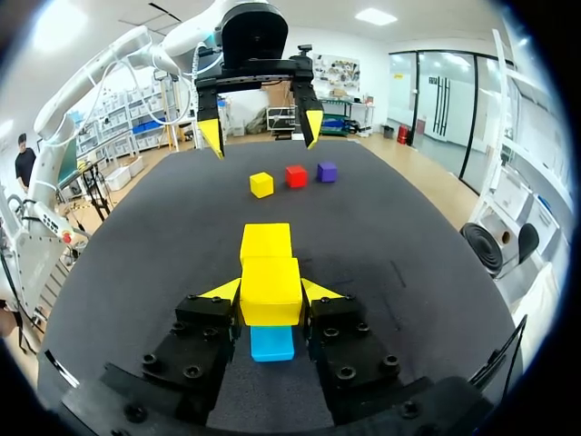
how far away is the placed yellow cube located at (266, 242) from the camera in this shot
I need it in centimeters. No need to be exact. 11
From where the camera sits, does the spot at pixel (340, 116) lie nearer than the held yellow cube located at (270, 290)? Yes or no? no
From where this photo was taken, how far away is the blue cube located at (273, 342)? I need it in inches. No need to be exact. 4
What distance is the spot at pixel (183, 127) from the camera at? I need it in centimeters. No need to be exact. 333
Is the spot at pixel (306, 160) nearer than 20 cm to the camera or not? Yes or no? no
